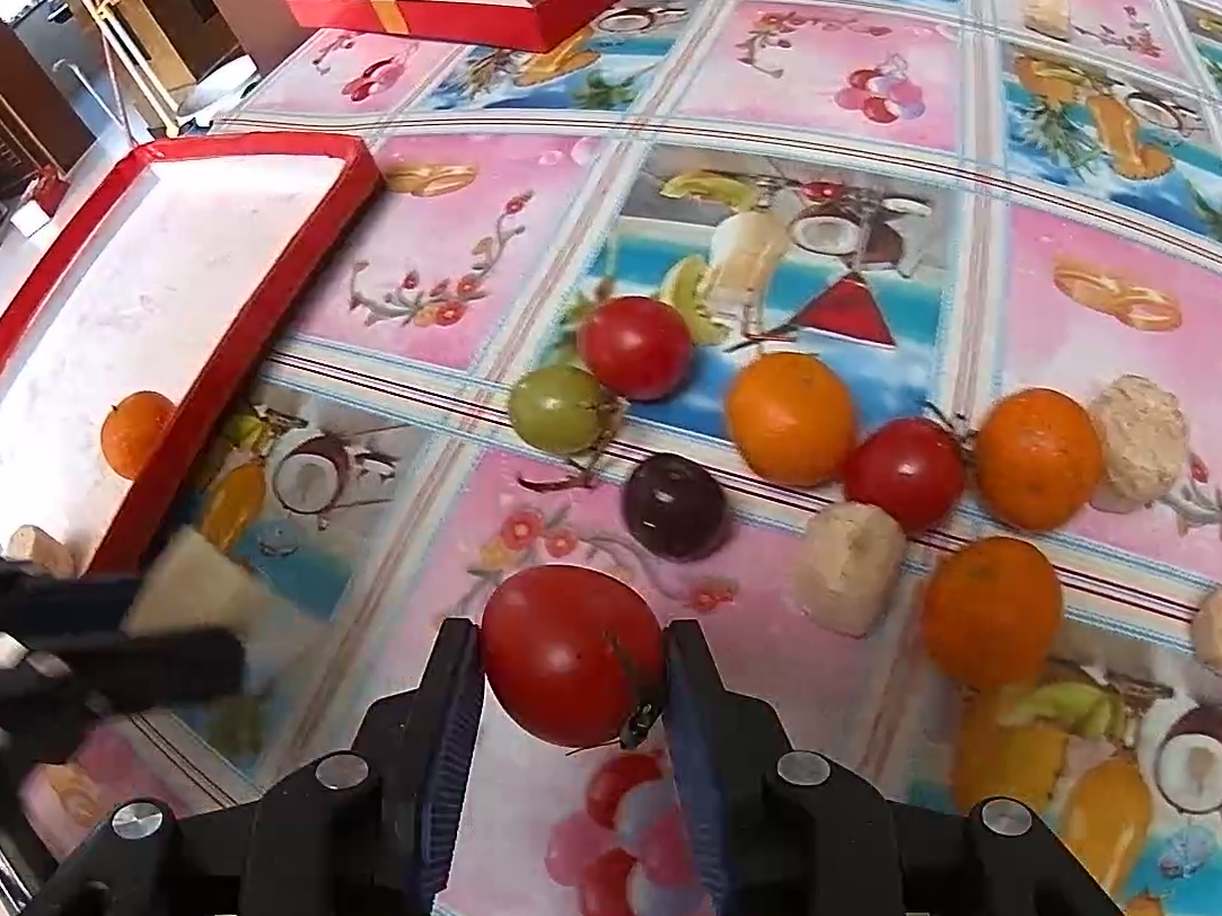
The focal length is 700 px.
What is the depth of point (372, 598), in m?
0.198
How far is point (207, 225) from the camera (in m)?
0.318
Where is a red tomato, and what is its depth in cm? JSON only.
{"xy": [907, 470], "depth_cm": 14.9}
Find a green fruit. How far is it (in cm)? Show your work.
Location: (562, 410)
Edges: (529, 372), (589, 448)
Size in pixels = √((589 - 529)² + (448 - 372)²) = 97 px
Actual size ≈ 2.7 cm
Distance = focal length · actual size / size in pixels = 700 · 2.7 / 97 = 19.5 cm
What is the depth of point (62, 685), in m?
0.102
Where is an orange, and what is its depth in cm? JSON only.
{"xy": [788, 410], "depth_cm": 16.2}
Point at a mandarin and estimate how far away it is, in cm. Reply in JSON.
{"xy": [995, 592], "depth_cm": 12.7}
